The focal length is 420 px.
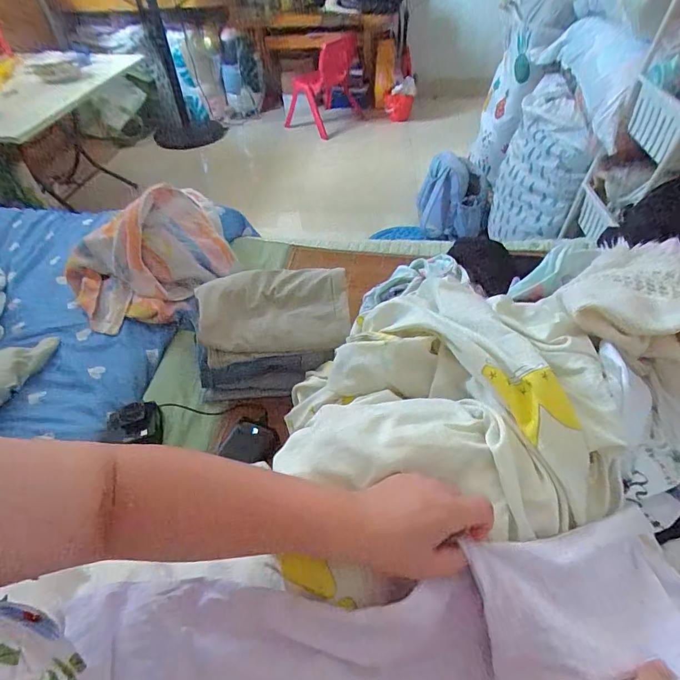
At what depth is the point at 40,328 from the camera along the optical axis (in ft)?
2.886

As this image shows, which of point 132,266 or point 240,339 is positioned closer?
point 240,339

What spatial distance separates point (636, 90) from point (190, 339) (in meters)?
1.202

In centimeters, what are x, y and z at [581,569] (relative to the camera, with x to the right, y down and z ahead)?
(20.1, 19.0, 34.5)

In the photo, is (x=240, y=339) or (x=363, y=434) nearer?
(x=363, y=434)

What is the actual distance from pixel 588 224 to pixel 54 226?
1.494 metres

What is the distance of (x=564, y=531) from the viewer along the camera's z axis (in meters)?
0.376

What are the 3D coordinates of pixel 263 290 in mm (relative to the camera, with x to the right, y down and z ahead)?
(-134, -87, 726)

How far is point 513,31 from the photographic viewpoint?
1696 mm

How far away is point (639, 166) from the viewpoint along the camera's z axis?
1.088 m

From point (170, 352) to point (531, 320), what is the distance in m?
0.644

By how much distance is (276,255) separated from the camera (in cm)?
103.5

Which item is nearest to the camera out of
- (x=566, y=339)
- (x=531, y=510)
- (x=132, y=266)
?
(x=531, y=510)

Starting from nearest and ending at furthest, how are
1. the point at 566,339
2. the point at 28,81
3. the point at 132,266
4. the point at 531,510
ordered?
the point at 531,510 → the point at 566,339 → the point at 132,266 → the point at 28,81

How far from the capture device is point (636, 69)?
1.021m

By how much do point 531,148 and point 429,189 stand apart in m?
0.430

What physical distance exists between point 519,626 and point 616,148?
4.014 feet

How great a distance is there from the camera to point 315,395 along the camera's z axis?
609mm

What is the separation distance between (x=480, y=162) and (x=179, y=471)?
2041 mm

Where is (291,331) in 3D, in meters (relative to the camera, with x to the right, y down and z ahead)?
(-0.081, -0.013, 0.694)

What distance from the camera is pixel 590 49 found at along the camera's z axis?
4.159 feet

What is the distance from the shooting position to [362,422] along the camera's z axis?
0.408 metres

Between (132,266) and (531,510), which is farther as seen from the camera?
(132,266)
